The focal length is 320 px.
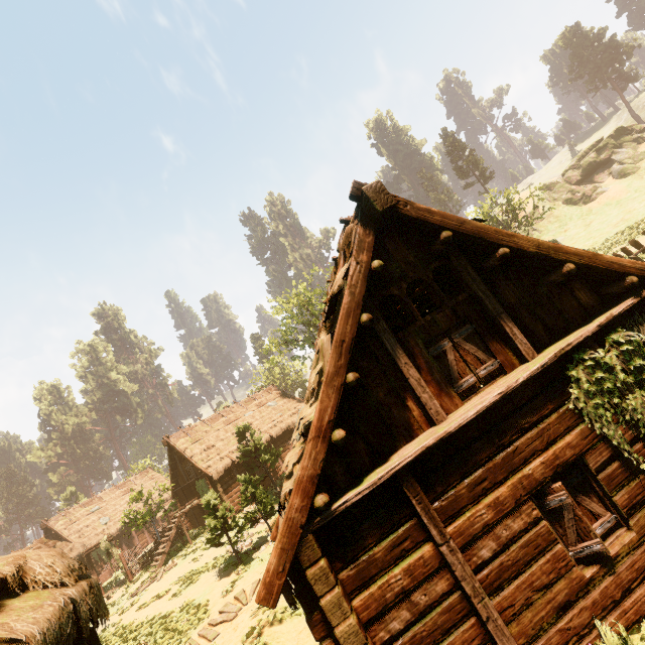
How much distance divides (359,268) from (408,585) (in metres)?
4.79

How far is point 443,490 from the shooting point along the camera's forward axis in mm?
4941

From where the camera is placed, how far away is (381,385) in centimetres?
562

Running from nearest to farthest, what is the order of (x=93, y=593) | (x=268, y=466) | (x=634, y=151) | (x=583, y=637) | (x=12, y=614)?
1. (x=12, y=614)
2. (x=583, y=637)
3. (x=93, y=593)
4. (x=268, y=466)
5. (x=634, y=151)

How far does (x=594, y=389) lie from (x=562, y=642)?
3666mm

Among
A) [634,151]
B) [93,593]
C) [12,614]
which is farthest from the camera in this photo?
[634,151]

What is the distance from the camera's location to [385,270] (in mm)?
6176

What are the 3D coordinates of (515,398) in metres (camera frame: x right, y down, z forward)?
(3.21, 1.27, 5.37)

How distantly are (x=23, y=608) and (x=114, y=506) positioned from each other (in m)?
42.6

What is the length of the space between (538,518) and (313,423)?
3.73 m

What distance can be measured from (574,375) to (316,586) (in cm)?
516

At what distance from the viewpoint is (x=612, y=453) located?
206 inches

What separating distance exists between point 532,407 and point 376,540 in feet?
10.8

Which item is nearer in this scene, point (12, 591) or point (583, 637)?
point (12, 591)

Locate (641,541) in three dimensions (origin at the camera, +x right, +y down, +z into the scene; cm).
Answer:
(488, 335, 493)

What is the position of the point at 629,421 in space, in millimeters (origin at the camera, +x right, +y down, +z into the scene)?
(5126, 1658, 5387)

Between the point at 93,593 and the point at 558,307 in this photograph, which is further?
the point at 558,307

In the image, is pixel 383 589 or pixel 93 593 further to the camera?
pixel 93 593

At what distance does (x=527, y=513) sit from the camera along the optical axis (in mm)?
4934

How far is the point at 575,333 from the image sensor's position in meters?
5.77

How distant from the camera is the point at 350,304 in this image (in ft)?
17.6

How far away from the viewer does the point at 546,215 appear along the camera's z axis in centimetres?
4359

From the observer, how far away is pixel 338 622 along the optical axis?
4.22 m
